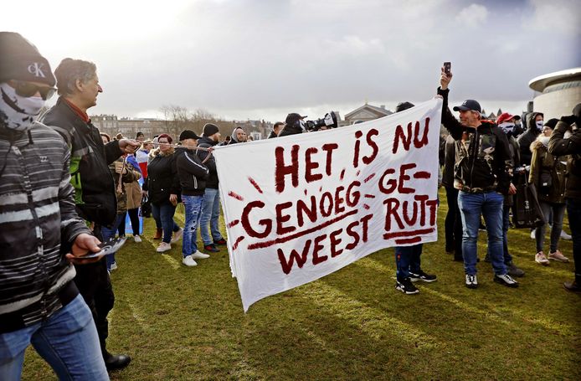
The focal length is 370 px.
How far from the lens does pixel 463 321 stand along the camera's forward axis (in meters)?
3.77

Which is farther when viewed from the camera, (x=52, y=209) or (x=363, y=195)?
(x=363, y=195)

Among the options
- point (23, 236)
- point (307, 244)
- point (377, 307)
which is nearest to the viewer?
point (23, 236)

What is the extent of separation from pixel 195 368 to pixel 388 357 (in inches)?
64.5

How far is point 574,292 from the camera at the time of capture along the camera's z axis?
4.46 m

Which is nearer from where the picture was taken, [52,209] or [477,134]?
[52,209]

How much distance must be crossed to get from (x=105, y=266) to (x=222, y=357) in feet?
4.17

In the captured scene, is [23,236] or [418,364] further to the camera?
[418,364]

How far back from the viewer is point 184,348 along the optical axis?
3.43 metres

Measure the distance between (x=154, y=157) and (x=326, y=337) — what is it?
4883mm

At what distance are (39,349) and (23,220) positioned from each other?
64 cm

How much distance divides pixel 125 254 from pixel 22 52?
19.0 feet

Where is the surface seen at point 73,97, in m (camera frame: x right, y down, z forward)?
(-1.53, -0.66, 2.63)

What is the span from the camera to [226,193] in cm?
309

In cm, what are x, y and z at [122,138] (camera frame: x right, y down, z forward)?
(-147, -45, 325)

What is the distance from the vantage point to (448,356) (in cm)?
318

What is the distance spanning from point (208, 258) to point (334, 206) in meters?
3.35

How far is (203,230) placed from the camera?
6.77 m

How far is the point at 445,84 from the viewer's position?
4.11 meters

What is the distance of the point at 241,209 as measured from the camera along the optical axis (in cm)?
315

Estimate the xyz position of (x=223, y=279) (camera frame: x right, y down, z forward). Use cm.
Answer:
(-94, 125, 526)

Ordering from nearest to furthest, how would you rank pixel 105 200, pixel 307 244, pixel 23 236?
pixel 23 236 < pixel 105 200 < pixel 307 244

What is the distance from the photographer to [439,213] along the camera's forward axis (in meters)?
9.55
